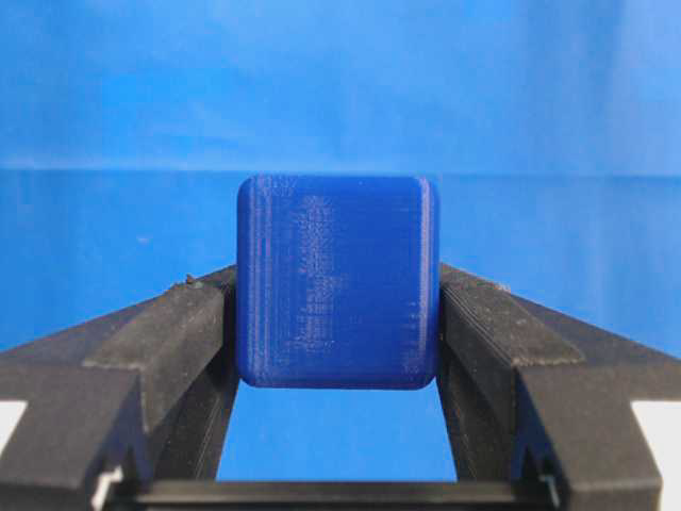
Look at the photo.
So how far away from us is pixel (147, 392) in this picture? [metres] 0.094 metres
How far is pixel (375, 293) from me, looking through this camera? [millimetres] 128 millimetres
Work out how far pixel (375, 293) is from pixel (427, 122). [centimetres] 27.4 centimetres
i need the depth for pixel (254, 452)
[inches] 15.1 inches
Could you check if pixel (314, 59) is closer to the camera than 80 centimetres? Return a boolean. true
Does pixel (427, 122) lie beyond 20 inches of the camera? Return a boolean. false
